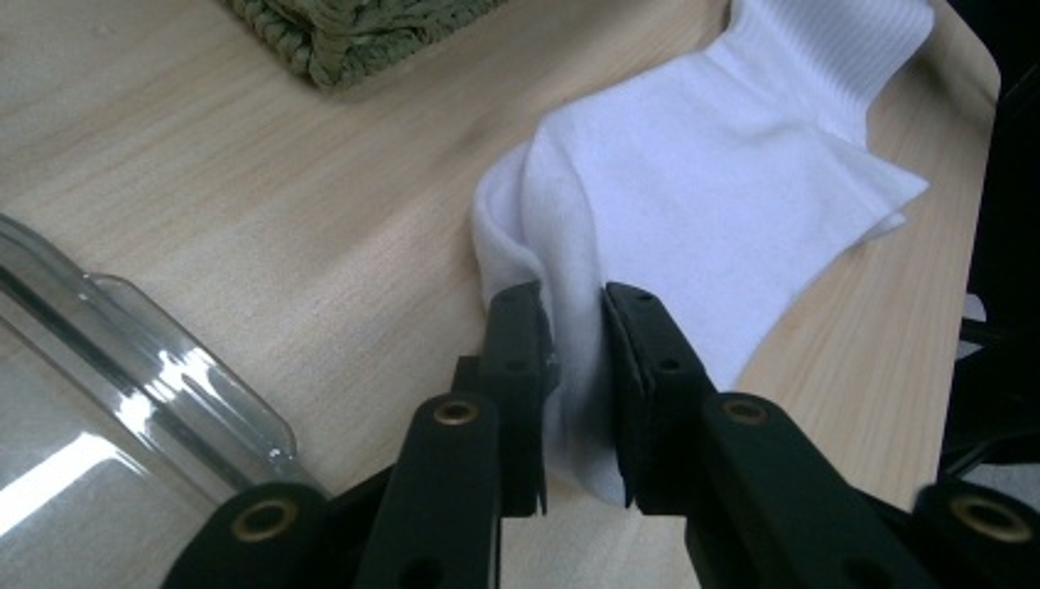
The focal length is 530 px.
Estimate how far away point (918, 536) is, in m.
0.056
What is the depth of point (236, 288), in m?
0.097
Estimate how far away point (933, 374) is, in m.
0.188
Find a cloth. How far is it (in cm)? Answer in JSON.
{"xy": [695, 185], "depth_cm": 15.7}
